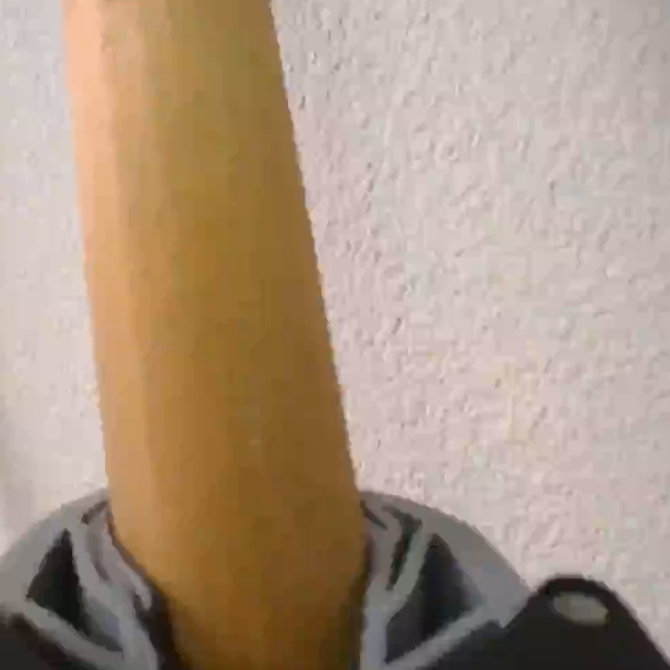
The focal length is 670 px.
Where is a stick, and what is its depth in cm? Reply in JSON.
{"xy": [189, 184], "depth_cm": 8.5}
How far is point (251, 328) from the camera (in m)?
0.082
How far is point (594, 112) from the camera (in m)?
0.178
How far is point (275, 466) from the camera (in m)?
0.080
